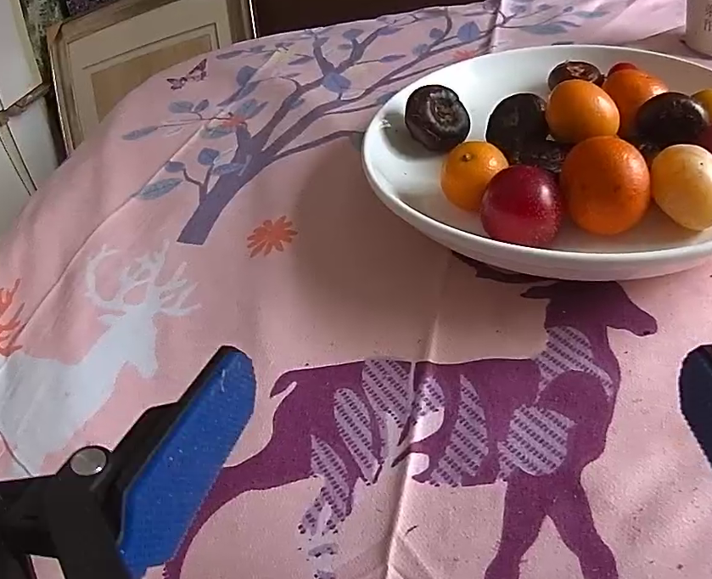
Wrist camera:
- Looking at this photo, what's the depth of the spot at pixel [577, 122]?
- Somewhere near 24.9 centimetres.
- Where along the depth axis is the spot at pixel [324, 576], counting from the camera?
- Looks like 16.0 centimetres.
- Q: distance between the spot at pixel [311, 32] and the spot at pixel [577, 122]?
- Around 47.1 centimetres, point to point.
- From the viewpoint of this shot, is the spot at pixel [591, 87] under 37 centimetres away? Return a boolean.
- True
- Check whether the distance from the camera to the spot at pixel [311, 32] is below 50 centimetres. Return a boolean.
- False
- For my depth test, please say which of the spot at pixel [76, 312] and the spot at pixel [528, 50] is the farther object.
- I think the spot at pixel [528, 50].
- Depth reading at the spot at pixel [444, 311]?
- Estimated at 23.3 centimetres.
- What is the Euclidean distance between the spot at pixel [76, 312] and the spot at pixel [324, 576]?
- I'd say 21.8 centimetres.
